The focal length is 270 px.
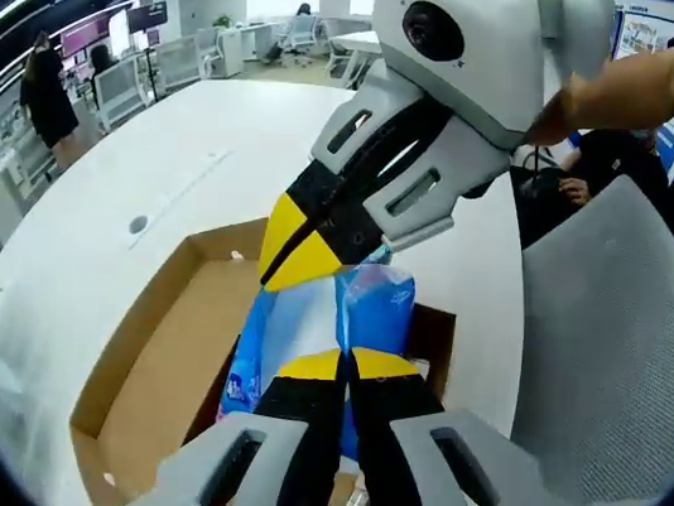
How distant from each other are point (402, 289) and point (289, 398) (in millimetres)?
91

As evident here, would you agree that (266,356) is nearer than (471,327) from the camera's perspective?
Yes

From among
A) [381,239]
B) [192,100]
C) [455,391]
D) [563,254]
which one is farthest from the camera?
[192,100]

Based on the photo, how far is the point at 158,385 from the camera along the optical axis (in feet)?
0.609

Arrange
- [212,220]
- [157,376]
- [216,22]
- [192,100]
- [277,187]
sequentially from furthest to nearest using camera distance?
1. [216,22]
2. [192,100]
3. [277,187]
4. [212,220]
5. [157,376]

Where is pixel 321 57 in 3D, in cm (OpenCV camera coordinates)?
(-31.1, -331.9, 367.0)

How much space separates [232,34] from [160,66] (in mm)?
1526

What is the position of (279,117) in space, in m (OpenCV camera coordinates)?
(-0.145, -0.328, 0.585)

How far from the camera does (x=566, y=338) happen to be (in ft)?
0.738

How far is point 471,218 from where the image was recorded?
15.44 inches

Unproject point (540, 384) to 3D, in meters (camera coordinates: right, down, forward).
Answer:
(0.241, 0.166, 0.222)

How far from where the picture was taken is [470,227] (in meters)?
0.381

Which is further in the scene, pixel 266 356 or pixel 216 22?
pixel 216 22

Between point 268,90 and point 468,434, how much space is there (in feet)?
3.017

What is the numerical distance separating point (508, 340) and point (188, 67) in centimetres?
330.5

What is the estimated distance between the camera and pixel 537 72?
0.047m

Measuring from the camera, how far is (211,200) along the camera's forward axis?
401mm

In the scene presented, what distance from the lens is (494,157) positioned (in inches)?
3.42

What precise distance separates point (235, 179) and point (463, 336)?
0.425m

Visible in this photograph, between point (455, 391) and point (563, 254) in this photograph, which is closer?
point (455, 391)

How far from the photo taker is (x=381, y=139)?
0.374 feet

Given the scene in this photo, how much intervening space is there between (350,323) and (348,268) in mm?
33

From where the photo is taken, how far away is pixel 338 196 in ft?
0.384
